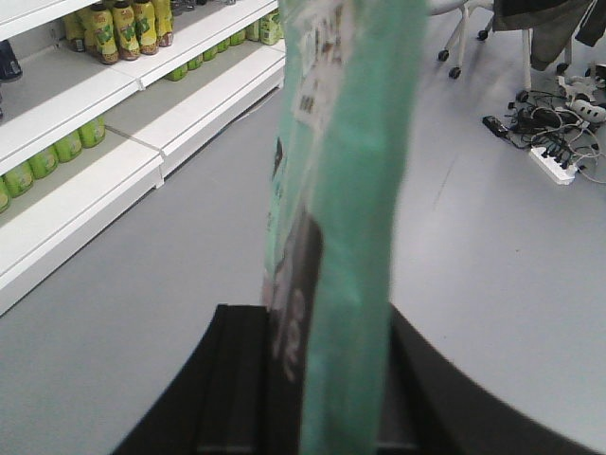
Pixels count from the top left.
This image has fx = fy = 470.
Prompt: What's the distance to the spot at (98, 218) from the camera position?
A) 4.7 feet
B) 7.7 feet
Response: A)

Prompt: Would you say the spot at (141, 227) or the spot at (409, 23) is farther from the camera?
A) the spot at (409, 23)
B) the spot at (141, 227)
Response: B)

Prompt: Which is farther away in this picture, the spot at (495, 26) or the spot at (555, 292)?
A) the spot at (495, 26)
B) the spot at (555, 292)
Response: A)

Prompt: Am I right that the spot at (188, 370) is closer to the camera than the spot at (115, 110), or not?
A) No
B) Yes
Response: B)

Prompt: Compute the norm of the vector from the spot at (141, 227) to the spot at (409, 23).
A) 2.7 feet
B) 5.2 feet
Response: B)

